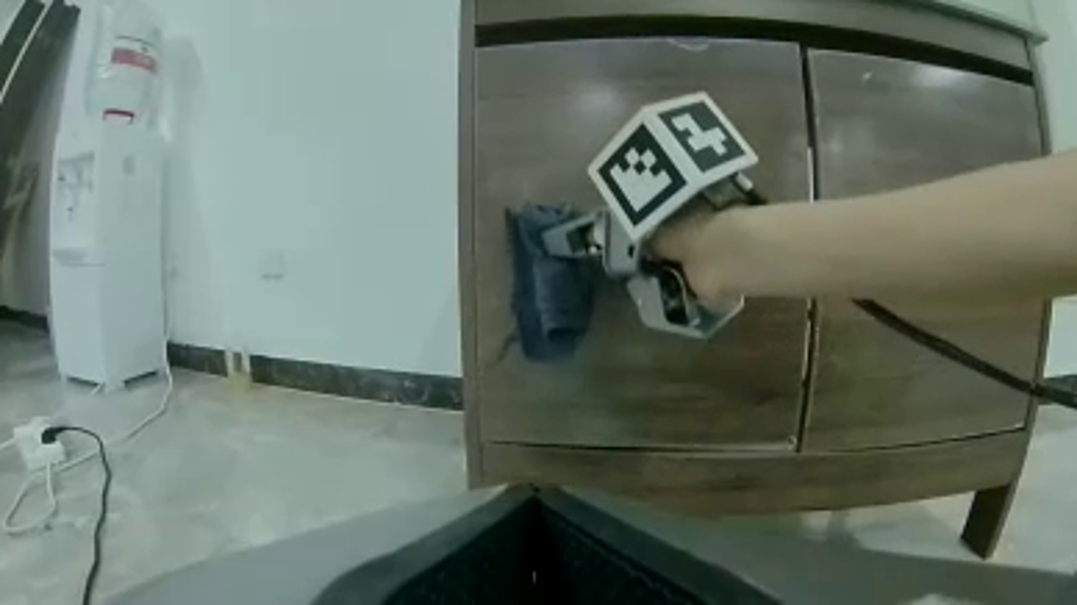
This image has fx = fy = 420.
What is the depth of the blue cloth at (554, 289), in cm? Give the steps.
True size ≈ 15.6 cm
Endpoints: (549, 205), (559, 360)
Size in pixels = √((559 − 549)² + (360 − 205)²) = 155 px
Depth = focal length × true size / size in pixels = 420 × 15.6 / 155 = 42.3 cm
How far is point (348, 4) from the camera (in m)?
1.004
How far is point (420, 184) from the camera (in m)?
1.013
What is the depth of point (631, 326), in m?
0.424
